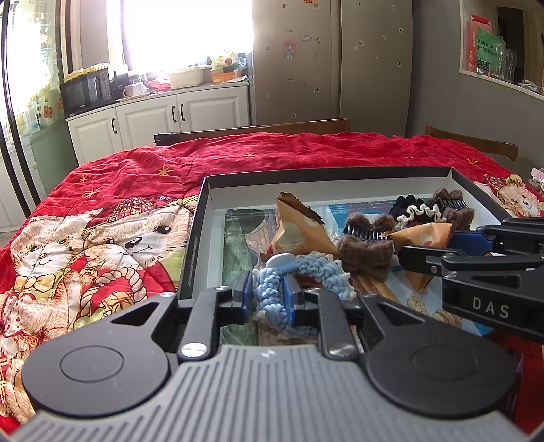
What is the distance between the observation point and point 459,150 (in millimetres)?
439

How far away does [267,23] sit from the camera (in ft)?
3.09

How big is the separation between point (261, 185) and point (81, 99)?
1850mm

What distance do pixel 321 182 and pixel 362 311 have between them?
19.6 cm

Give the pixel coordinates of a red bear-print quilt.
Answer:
(112, 217)

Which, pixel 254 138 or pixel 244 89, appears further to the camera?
pixel 244 89

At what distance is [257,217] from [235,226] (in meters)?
0.02

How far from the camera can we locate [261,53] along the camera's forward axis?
40.52 inches

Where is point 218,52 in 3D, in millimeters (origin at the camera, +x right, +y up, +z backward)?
(-377, 1203, -1547)

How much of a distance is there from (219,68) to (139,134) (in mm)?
704

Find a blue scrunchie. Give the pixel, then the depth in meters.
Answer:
(272, 289), 0.137 meters

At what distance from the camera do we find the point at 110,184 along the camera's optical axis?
33.8cm

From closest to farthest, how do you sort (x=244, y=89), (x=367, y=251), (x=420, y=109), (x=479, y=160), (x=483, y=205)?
1. (x=367, y=251)
2. (x=483, y=205)
3. (x=479, y=160)
4. (x=420, y=109)
5. (x=244, y=89)

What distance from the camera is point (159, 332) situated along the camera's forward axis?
2.69 inches

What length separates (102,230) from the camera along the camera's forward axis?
0.807 ft

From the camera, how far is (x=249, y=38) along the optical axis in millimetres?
1038

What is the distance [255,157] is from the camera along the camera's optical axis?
371 millimetres

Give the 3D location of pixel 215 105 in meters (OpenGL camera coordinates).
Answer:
(-0.342, 0.699, -1.467)

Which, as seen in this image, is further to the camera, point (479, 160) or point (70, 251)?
point (479, 160)
